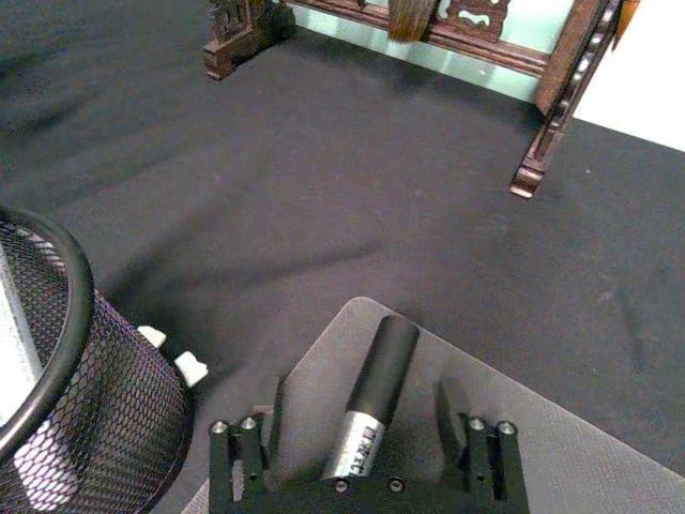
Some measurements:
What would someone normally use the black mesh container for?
Holding small items or waste
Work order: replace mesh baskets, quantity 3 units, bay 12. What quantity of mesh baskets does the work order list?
3 units
What is the Euclidean distance between the grey mat seen at (577, 451) and the spot at (557, 302)? Use centimetres.
about 7 cm
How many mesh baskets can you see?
There is one mesh basket.
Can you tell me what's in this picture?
A black and silver cylindrical object lies on a grey mat between gripper fingers, with a black mesh basket on the left and a carved dark wooden stand with hanging brushes at the back, all on a dark surface.
